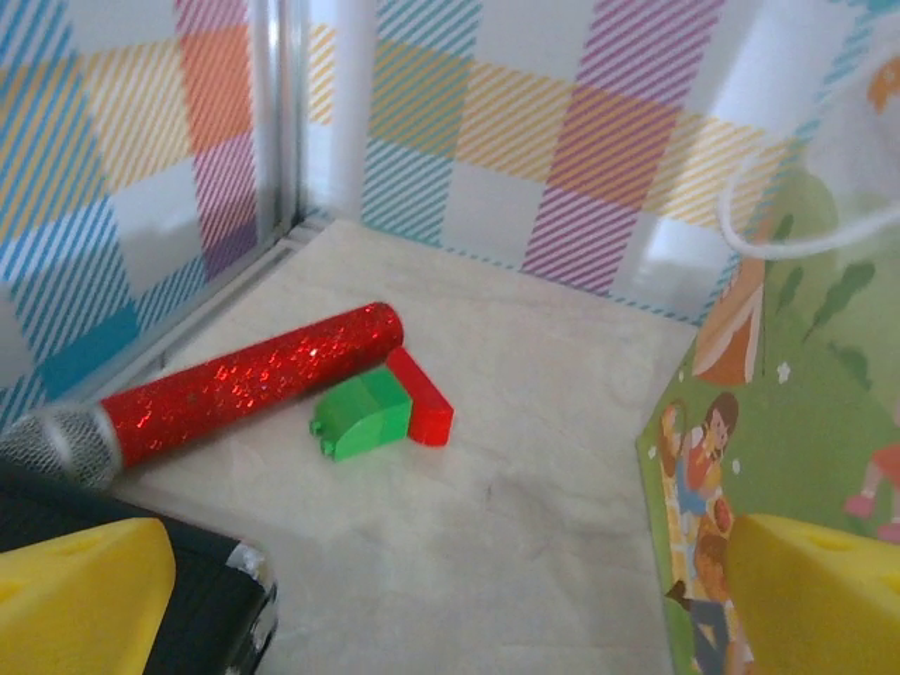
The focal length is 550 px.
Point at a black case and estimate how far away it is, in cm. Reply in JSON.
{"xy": [217, 629], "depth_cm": 17.9}
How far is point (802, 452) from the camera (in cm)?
20.4
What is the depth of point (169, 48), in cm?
38.3
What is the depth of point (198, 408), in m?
0.291
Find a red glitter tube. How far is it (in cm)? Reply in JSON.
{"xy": [158, 415], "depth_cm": 27.8}
